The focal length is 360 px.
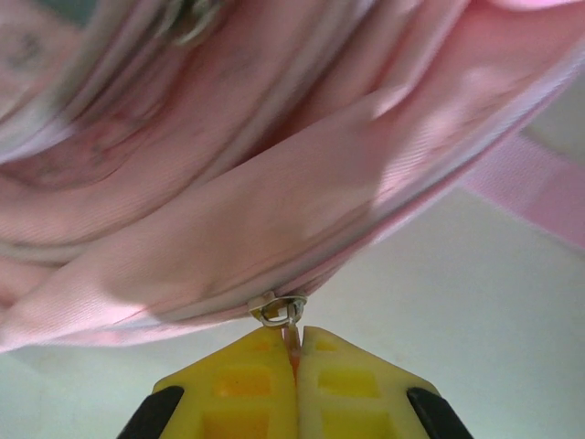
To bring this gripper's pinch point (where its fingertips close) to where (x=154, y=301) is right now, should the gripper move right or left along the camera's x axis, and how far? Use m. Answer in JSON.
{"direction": "left", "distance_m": 0.049}

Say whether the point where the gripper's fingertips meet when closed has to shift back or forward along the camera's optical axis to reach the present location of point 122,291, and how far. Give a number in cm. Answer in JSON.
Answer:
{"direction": "forward", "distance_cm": 3.1}

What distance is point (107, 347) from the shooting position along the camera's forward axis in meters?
0.184

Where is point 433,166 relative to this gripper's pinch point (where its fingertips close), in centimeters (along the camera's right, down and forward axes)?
(4.3, -5.0, 1.8)

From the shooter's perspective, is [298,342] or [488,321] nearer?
[298,342]

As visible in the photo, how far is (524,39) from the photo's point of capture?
0.112m

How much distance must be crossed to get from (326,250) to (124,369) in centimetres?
13.6

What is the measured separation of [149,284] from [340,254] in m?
0.067

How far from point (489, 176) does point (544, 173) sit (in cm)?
1.8

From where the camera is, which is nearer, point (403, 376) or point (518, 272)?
point (403, 376)

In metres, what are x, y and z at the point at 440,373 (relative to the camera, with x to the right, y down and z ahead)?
(0.058, 0.060, 0.140)

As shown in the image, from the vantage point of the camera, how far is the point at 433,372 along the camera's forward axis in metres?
0.140

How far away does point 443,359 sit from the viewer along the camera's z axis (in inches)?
5.47

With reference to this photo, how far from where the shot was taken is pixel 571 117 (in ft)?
0.407

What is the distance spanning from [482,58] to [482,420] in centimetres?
13.1

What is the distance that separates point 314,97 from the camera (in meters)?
0.130

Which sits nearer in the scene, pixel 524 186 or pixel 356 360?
pixel 356 360

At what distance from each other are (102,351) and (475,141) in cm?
19.6

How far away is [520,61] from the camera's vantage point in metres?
0.112

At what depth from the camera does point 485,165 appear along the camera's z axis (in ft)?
0.433

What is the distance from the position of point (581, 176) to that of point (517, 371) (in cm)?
7.4

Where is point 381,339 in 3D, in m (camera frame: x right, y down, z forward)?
(0.037, 0.049, 0.145)

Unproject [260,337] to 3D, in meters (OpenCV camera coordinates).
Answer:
(-0.007, 0.028, 0.084)

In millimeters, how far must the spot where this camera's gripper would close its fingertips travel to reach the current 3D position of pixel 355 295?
59

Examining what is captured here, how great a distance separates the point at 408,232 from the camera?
5.55 inches
